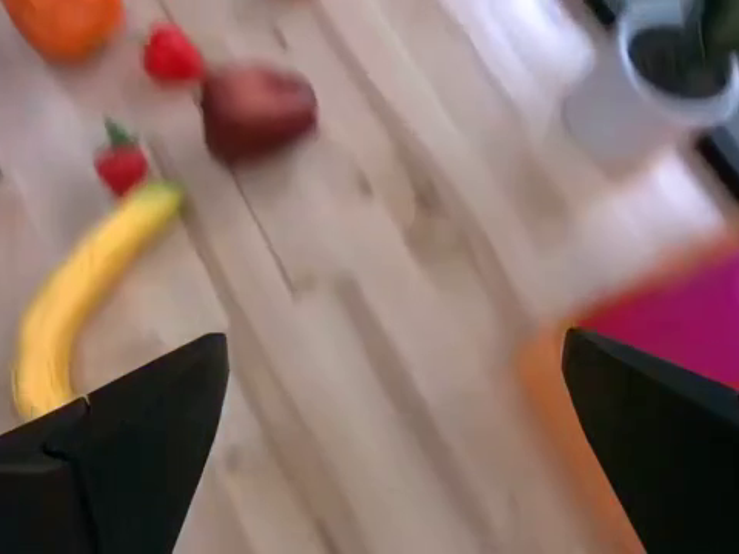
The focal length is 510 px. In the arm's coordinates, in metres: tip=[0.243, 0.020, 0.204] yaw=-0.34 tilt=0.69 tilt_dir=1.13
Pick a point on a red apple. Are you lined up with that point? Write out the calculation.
Red apple: pixel (259, 97)
Spot straight below the gripper: (348, 417)
Offset right in the image ~ -0.061 m
Offset up in the image ~ 0.188 m
Image right, in the arm's axes = (cos(yaw), sin(yaw)) = (cos(-0.34), sin(-0.34)) = (0.943, -0.333)
Image up, in the arm's axes = (-sin(yaw), cos(yaw)) = (0.333, 0.943)
Move = offset right * image right + offset up * image up = -0.061 * (0.943, -0.333) + 0.188 * (0.333, 0.943) = (0.005, 0.198) m
New position = tip + move = (0.243, 0.020) + (0.005, 0.198) = (0.248, 0.218) m
Length of the move = sqrt(0.005**2 + 0.198**2) = 0.198 m
Lined up (within 0.02 m)? 0.198 >= 0.02, so no
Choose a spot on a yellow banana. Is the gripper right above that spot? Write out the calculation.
Yellow banana: pixel (80, 282)
Spot straight below the gripper: (348, 417)
Offset right in the image ~ -0.158 m
Offset up in the image ~ 0.071 m
Image right, in the arm's axes = (cos(yaw), sin(yaw)) = (cos(-0.34), sin(-0.34)) = (0.943, -0.333)
Image up, in the arm's axes = (-sin(yaw), cos(yaw)) = (0.333, 0.943)
Move = offset right * image right + offset up * image up = -0.158 * (0.943, -0.333) + 0.071 * (0.333, 0.943) = (-0.125, 0.120) m
New position = tip + move = (0.243, 0.020) + (-0.125, 0.120) = (0.118, 0.140) m
Length of the move = sqrt((-0.125)**2 + 0.120**2) = 0.173 m
Lined up (within 0.02 m)? 0.173 >= 0.02, so no
